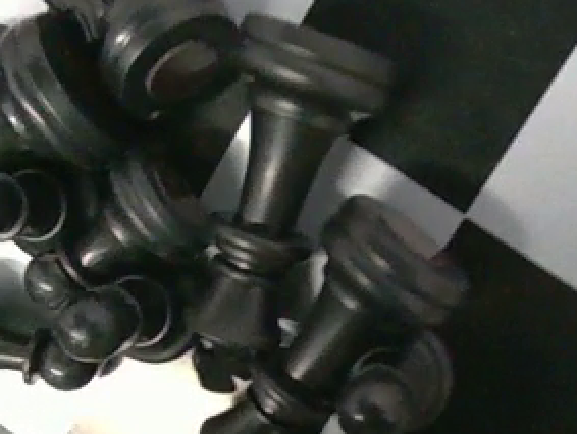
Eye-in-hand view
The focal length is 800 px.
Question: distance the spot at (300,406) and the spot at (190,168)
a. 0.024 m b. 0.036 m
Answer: b

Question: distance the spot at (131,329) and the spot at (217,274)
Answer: 0.012 m

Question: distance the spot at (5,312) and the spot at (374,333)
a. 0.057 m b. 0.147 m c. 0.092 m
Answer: a

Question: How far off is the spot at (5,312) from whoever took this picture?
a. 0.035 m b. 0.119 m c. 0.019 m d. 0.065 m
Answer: b

